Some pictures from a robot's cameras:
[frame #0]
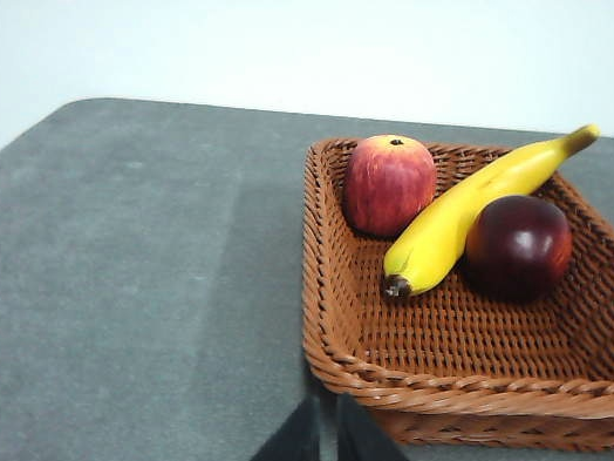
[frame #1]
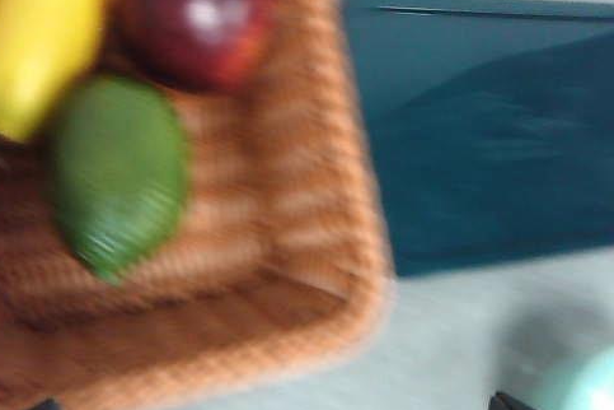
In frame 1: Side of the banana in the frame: left.
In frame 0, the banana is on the right.
